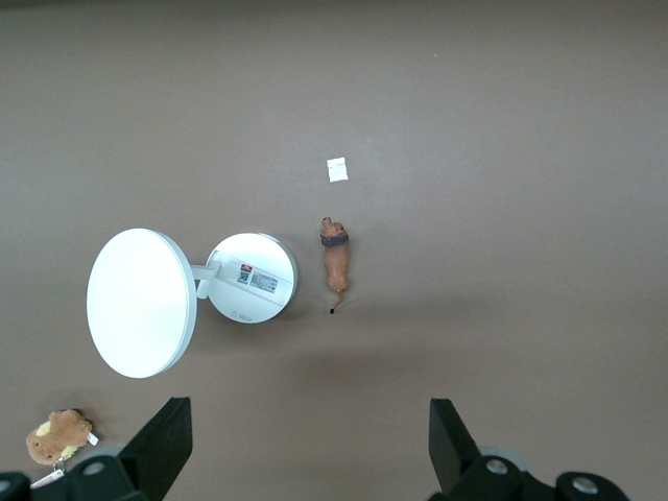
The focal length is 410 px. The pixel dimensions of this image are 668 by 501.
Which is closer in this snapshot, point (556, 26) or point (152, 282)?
point (152, 282)

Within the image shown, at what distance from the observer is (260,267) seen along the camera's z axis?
20.42 inches

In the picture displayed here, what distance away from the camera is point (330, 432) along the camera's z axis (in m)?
0.56

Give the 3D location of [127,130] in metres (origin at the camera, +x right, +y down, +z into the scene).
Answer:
(-0.285, -0.169, 0.547)

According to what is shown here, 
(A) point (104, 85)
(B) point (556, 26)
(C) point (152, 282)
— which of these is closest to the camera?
(C) point (152, 282)

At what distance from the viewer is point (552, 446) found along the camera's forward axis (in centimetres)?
54.7

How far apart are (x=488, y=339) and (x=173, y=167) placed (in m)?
0.48

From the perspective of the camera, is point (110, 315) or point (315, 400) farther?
point (315, 400)

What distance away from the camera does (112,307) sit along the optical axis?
12.91 inches

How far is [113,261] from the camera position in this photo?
0.33 m

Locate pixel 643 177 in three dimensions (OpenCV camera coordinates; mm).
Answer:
(394, -99, 515)

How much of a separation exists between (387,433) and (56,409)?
1.574 ft

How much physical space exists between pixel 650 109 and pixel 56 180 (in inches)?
31.21

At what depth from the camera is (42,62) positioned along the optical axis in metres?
0.55

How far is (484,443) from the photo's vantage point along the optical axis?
552 millimetres

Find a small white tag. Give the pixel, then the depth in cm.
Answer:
[337,169], 53.6 cm

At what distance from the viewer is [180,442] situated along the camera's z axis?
14.0cm

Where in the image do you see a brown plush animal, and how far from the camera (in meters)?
(58, 435), 0.552 meters

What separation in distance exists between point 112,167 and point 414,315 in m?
0.46
